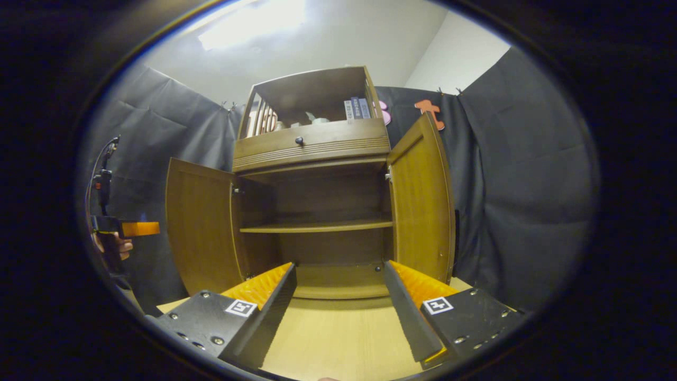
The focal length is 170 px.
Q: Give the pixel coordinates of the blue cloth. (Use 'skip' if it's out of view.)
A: skip
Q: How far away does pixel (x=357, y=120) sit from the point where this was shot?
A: 54.5 cm.
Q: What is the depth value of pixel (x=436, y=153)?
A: 21.6 cm.
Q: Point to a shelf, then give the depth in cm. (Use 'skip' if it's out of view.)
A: (x=318, y=227), 51.8 cm
